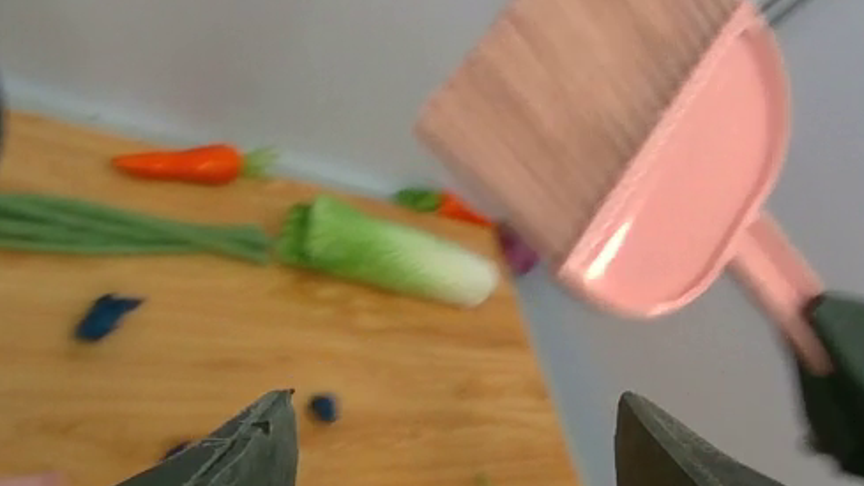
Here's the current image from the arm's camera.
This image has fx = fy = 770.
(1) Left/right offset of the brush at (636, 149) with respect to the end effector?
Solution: 5.4 centimeters right, roughly.
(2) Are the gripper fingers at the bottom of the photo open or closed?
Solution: Open
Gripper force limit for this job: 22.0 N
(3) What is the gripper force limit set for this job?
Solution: 22.0 N
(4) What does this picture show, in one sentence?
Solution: A blurry view of a wooden surface with vegetables and small dark scraps on it, with a pink brush held up at the right and dark gripper fingers at the bottom edge.
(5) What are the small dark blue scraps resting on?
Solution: The wooden surface
